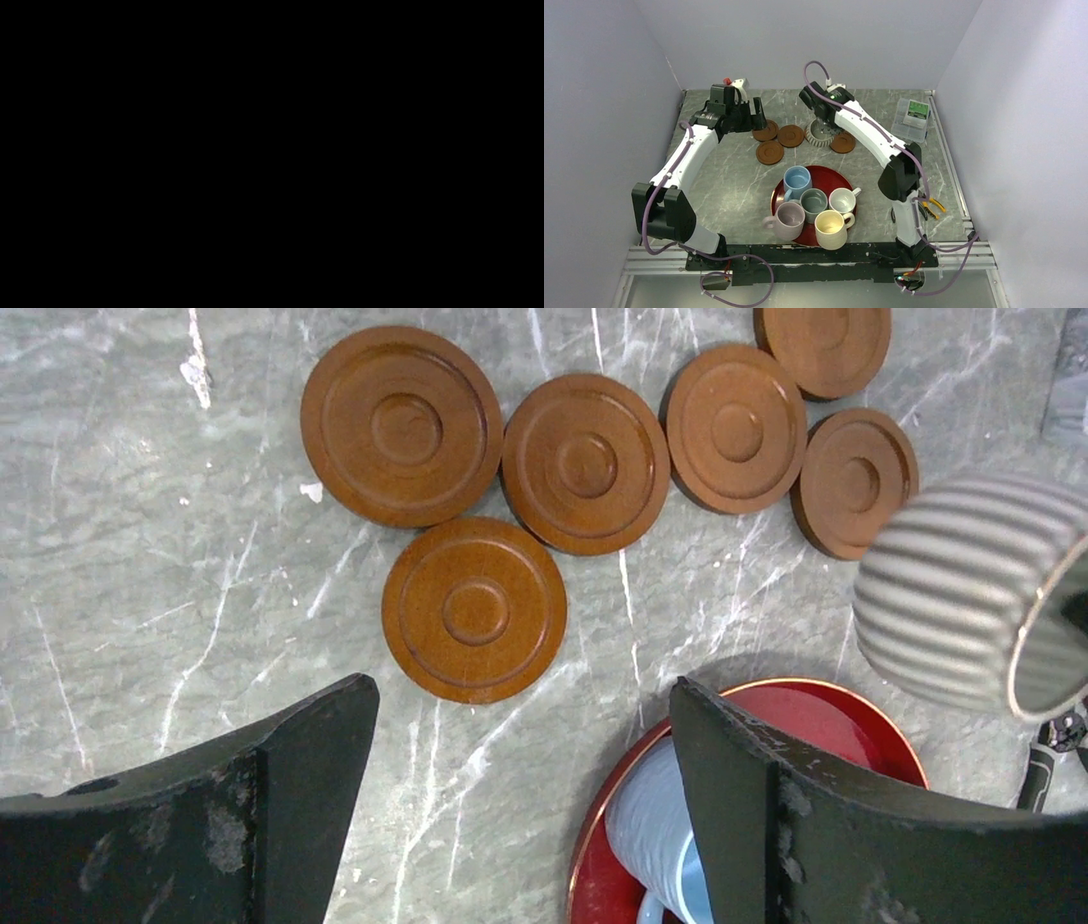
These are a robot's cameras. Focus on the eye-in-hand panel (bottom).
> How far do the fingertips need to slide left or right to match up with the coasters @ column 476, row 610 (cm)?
3.4cm to the left
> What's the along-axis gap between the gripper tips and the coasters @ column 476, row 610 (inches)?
5.1in
